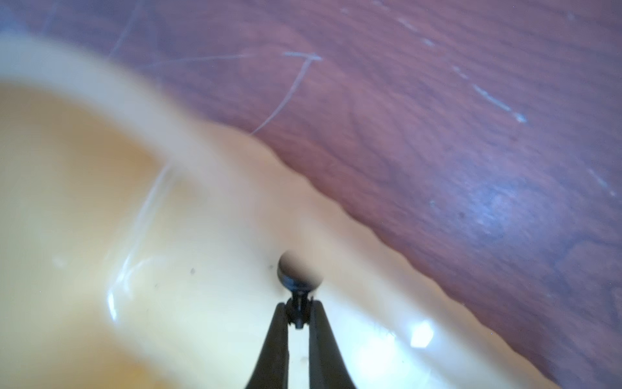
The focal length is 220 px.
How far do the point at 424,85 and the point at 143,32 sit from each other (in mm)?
115

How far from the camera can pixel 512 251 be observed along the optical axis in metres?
0.085

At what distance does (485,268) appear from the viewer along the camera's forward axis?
0.290ft

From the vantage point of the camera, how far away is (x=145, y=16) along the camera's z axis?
91mm

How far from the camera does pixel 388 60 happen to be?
7.9 cm

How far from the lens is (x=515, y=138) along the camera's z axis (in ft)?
0.255

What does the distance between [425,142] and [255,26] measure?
0.077 metres

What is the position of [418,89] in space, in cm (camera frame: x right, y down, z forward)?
(4.4, -3.4, 7.9)

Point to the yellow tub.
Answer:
(100, 236)

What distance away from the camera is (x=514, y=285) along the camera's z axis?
0.088 m

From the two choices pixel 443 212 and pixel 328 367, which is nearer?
pixel 328 367

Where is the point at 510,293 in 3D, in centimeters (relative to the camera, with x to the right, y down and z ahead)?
(8.6, 3.9, 8.9)

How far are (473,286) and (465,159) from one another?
0.165 feet

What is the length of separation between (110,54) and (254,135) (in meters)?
0.073

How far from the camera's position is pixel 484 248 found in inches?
3.43

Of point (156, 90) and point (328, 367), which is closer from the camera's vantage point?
point (328, 367)

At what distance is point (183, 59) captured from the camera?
92 millimetres
